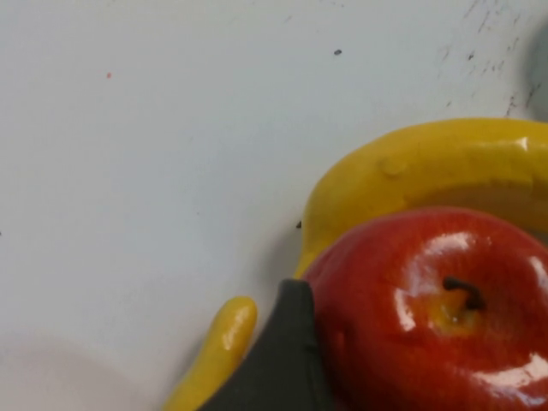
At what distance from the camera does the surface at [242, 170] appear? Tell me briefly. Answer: It's roughly 22.4cm from the lens.
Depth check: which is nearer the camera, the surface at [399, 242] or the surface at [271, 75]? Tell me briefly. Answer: The surface at [399, 242], by the look of it.
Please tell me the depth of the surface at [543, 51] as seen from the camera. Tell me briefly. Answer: Close to 24.5cm.
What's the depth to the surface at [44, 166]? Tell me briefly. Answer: I'd say 23.6cm.
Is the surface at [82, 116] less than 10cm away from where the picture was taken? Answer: Nope
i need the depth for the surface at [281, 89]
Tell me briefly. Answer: Depth: 24.7cm.
